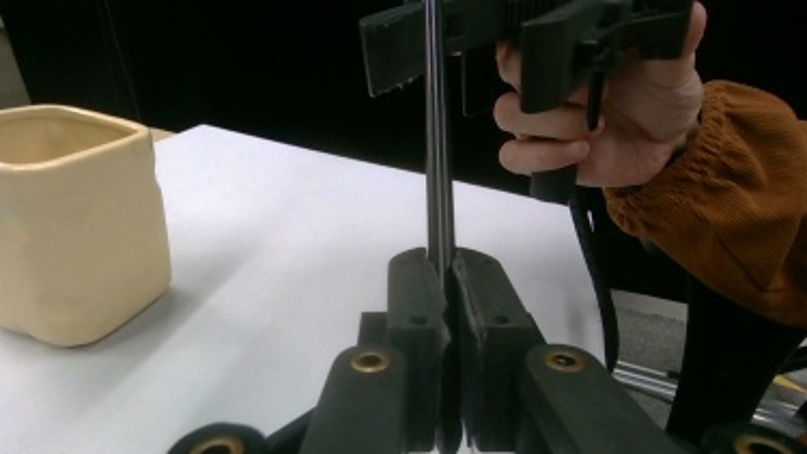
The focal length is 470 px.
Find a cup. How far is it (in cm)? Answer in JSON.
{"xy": [54, 231], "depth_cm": 22.1}
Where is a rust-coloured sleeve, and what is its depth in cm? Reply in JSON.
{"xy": [743, 209], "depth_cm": 27.5}
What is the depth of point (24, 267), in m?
0.225
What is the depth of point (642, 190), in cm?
29.3
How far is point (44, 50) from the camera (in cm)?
112.6
